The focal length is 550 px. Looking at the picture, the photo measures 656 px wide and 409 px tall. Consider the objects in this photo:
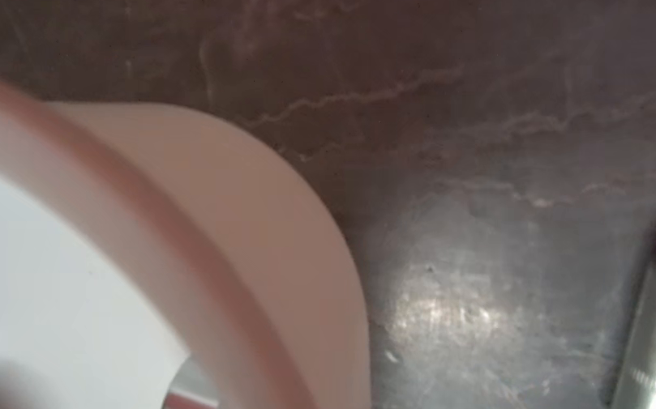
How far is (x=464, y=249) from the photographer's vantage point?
0.128 metres

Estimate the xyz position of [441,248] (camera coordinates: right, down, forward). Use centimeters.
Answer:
(2.7, 1.0, 12.9)

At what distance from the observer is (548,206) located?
12.1cm

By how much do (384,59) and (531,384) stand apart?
85 mm

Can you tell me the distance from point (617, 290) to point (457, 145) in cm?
5.0

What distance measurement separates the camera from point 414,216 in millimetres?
127

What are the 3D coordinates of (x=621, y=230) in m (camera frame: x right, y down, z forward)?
(0.065, 0.006, 0.120)

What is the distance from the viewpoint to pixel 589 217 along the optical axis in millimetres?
120

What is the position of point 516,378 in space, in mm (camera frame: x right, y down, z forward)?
(49, 43, 139)

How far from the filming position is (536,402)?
0.459 feet

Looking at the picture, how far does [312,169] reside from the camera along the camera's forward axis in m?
0.127

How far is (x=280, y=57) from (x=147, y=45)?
3.0 centimetres

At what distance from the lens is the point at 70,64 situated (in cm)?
12.8

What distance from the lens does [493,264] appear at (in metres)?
0.128

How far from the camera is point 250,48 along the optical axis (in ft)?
0.393

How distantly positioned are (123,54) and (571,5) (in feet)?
0.304

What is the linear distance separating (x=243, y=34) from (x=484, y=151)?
5.6cm
